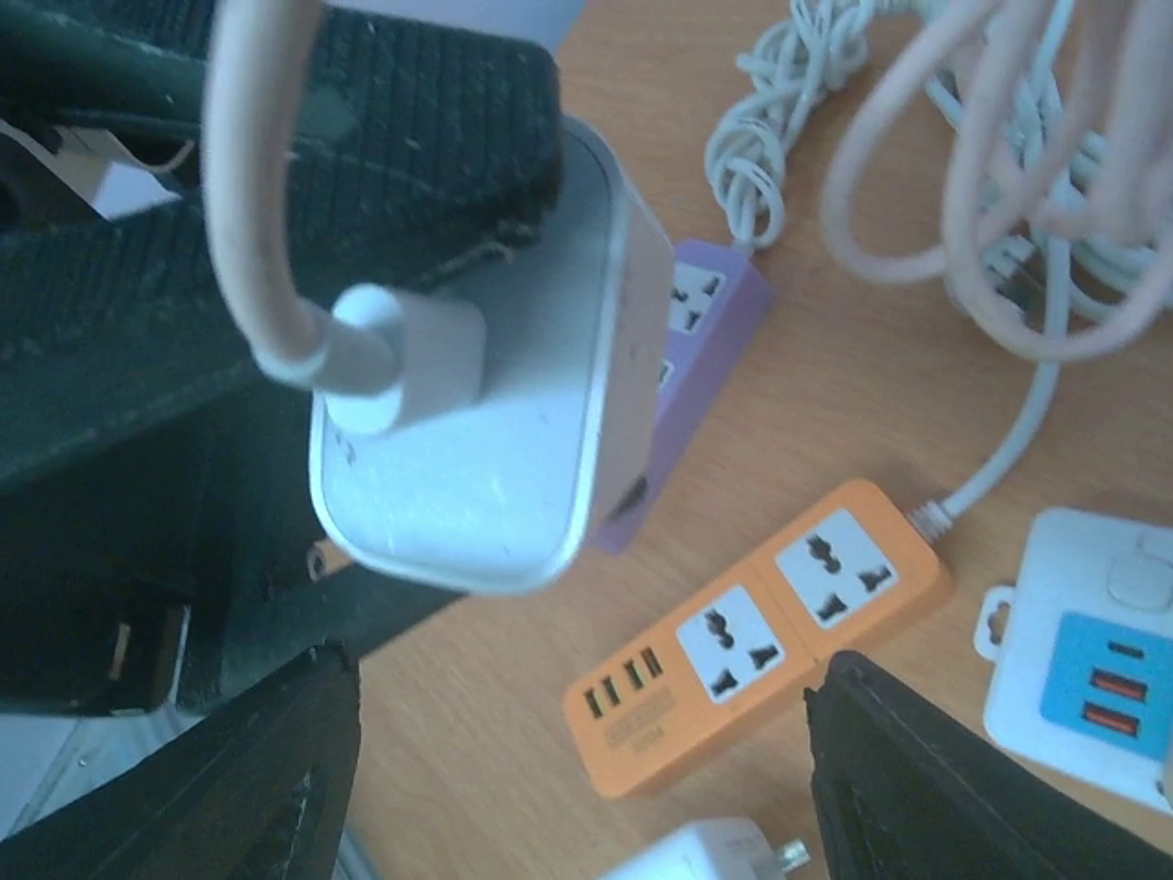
What length does the orange power strip at 849,572 have? Tell me briefly. Answer: Around 156 millimeters, longest side.
Guess how far the white power strip at 1082,688 is from the lens. Tell me briefly. Answer: I'd estimate 210 millimeters.
What width must the gripper clear to close on the orange power strip at 849,572? Tell me briefly. Answer: My estimate is 51 millimeters.
How far off is the white plug at 710,847 from whoever took this picture? Tell me briefly. Answer: Its depth is about 229 millimeters.
How far does the orange power strip at 849,572 lie from the point of view of this shot? Tell me briefly. Answer: Close to 259 millimeters.
